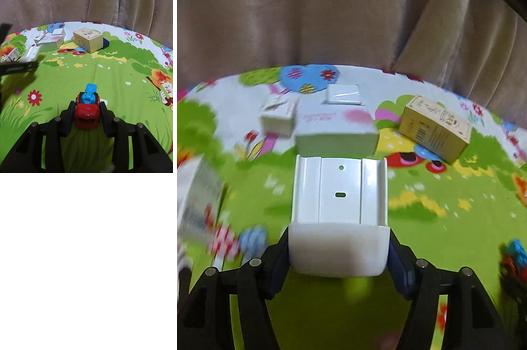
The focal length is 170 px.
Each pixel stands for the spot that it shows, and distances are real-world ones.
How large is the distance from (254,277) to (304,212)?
0.053 m

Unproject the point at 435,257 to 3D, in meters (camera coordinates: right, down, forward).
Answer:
(0.072, 0.068, 0.116)

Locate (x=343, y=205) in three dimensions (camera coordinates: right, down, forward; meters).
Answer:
(-0.005, 0.020, 0.105)

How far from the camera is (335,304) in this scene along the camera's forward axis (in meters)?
0.085

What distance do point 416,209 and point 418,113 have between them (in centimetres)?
12.4

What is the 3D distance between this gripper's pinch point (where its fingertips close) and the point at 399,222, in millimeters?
54

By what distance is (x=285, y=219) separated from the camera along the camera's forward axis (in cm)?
12.5

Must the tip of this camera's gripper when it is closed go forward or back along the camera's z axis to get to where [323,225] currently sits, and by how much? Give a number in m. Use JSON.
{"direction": "back", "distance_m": 0.037}

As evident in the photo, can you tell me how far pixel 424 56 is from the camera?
23.2 cm

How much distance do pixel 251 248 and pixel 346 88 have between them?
213 mm

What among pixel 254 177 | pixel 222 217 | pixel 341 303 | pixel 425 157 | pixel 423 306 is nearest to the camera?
pixel 423 306

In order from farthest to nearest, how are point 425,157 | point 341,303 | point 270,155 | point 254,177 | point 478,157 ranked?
point 478,157, point 425,157, point 270,155, point 254,177, point 341,303

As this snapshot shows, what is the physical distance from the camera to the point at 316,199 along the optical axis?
0.104 meters

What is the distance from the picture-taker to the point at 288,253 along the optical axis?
0.288 feet

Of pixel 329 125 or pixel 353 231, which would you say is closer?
pixel 353 231

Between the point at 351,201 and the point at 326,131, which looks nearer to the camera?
the point at 351,201

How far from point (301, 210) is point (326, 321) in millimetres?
79

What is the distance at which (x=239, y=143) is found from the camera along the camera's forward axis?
0.568 feet

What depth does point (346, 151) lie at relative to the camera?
0.180 meters

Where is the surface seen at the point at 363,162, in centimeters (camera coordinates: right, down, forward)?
(0.9, -0.9, 12.1)

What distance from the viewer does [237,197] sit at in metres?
0.129

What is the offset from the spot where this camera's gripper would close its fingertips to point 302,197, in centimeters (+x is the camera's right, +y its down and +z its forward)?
(-2.1, -2.8, -2.4)

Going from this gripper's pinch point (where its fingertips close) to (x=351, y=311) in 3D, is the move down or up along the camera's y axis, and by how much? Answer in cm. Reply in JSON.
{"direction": "down", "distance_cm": 4.6}

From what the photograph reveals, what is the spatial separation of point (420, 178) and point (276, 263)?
16.5 centimetres

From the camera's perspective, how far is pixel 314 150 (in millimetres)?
172
